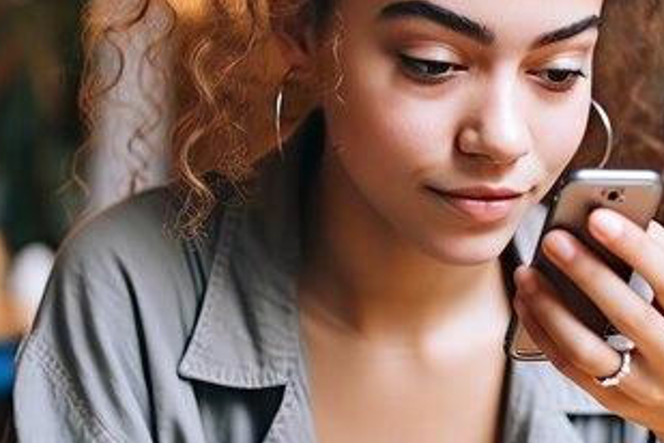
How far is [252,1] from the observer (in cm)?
131

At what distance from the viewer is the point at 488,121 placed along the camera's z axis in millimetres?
1107

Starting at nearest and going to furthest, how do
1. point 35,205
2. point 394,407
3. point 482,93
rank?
1. point 482,93
2. point 394,407
3. point 35,205

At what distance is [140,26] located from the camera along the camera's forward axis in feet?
4.92

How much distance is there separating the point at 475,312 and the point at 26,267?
2391 millimetres

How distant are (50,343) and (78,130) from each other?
212 inches

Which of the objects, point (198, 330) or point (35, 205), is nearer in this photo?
point (198, 330)

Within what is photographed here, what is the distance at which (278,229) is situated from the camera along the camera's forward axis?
136 cm

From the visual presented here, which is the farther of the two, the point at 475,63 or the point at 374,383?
the point at 374,383

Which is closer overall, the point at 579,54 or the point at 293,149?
the point at 579,54

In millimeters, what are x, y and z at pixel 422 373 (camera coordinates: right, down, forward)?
(82, 138, 1346)

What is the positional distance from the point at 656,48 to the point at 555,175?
346 millimetres

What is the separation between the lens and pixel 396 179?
1.15 meters

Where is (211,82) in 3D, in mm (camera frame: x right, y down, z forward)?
(-108, -125, 1330)

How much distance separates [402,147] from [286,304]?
26 centimetres

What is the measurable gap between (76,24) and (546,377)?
5.44 metres

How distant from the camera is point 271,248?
1353 mm

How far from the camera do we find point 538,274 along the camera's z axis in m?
1.02

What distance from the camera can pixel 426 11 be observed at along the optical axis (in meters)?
1.12

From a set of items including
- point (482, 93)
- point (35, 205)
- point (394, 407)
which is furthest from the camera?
point (35, 205)

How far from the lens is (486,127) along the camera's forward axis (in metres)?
1.11

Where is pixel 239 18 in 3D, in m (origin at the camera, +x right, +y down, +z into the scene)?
(-0.08, -0.18, 1.32)

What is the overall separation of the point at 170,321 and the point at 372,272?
0.19 metres
